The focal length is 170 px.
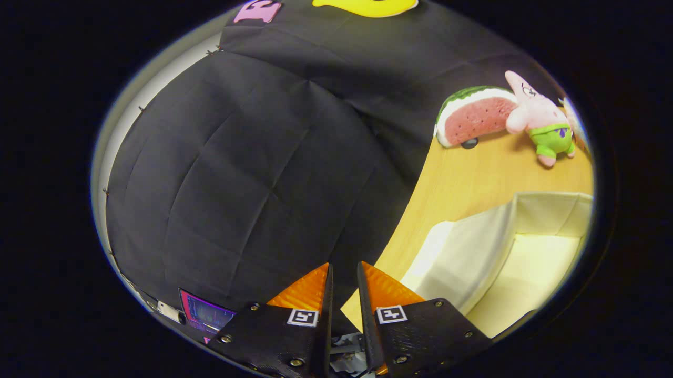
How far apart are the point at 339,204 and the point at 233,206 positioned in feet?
1.502

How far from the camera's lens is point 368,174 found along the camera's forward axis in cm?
82.0

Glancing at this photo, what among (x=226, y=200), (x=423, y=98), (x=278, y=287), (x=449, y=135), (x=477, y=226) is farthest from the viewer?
(x=278, y=287)

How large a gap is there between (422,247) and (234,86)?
42.35 inches

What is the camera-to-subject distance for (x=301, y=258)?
69.3 cm

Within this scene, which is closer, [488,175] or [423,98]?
[488,175]

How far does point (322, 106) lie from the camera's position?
0.724 meters

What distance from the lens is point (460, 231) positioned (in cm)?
28.8

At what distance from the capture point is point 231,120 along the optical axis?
57.7 centimetres

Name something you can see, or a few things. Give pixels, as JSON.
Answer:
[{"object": "pale cream fabric storage box", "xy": [505, 247]}, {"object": "green rind", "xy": [470, 92]}]

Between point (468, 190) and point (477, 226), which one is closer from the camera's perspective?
point (477, 226)

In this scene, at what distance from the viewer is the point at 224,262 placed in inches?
21.89

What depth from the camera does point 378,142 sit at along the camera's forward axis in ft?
2.749

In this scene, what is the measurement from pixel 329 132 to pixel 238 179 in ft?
1.520

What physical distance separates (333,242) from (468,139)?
2.256 ft

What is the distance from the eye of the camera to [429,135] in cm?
66.0

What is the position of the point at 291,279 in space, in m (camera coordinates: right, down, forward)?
(-0.225, 0.431, 0.669)

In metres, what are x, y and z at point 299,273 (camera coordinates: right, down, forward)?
(-0.189, 0.397, 0.686)
